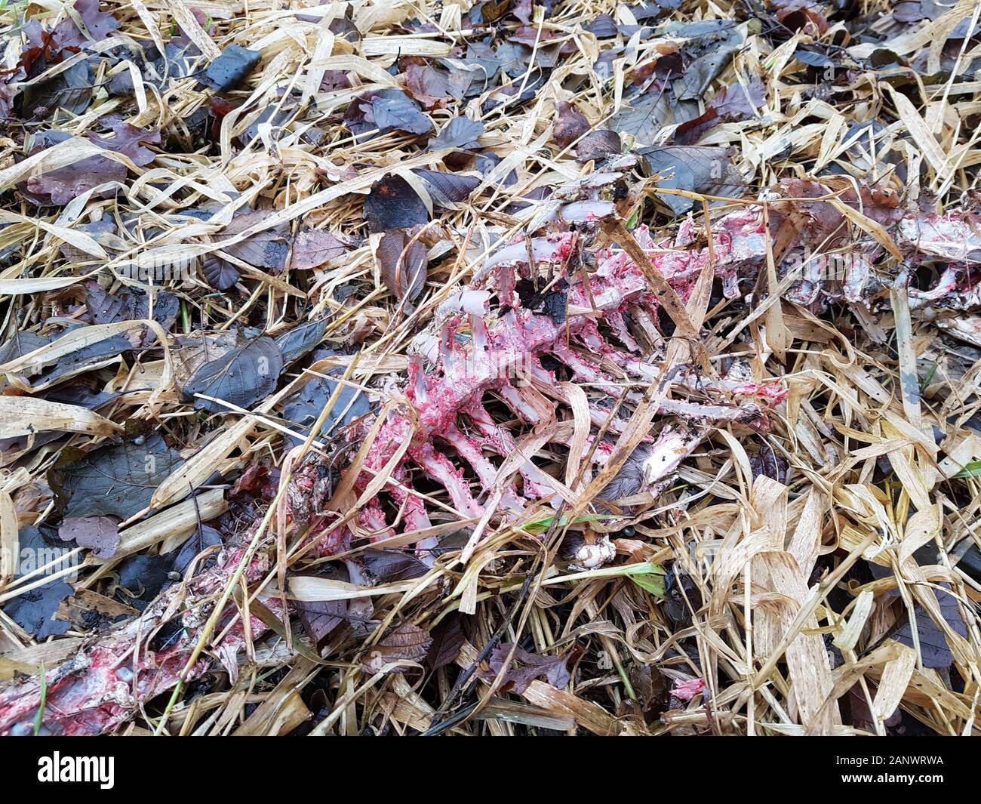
(1) Relative to the camera, is the surface at (656, 215) nearer than the bone with red flesh located at (506, 448)? Write 1 for yes and 0 for no.
Solution: 0
(2) What's the distance from my viewpoint to the brown leaf located at (526, 669)?
Solution: Looks like 408mm.
(3) How much farther than the surface at (348, 543) is the surface at (914, 371) from the camera?
Solution: The surface at (914, 371) is farther by 73mm.
(4) What's the depth of the dark wet leaf located at (112, 478) in this frame?
Solution: About 452mm from the camera.
